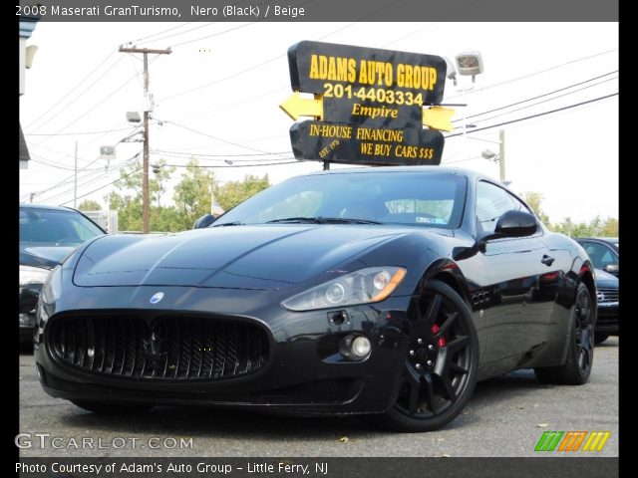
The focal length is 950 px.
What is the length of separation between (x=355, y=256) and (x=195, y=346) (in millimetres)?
814

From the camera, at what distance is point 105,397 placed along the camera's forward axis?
165 inches

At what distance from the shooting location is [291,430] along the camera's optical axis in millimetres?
4270

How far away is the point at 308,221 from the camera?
529 centimetres

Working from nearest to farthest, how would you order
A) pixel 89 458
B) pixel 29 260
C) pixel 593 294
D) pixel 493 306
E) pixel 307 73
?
pixel 89 458
pixel 493 306
pixel 593 294
pixel 29 260
pixel 307 73

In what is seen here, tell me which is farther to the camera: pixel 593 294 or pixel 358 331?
pixel 593 294

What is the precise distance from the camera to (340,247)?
4.41m

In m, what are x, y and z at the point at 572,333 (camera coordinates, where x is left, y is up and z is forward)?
(-1.64, -0.61, 6.16)

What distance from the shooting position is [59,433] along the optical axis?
4.19 meters

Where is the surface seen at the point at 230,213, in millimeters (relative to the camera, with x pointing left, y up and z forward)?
(543, 156, 5863)

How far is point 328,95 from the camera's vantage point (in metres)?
20.4

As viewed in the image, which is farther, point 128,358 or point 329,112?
point 329,112

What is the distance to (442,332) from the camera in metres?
4.49

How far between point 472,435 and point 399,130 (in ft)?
58.3

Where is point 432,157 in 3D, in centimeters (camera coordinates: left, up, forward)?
(-260, 187, 2194)

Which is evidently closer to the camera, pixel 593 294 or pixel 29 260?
pixel 593 294

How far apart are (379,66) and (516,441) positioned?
18.1 meters

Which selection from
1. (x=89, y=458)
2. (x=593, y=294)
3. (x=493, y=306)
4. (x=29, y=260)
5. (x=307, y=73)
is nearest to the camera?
(x=89, y=458)

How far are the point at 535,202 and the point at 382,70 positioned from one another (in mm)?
56134

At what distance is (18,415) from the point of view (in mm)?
3779

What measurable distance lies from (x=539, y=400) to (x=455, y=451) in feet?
5.81

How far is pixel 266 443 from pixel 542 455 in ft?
3.68

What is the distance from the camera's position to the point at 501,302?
16.9 feet
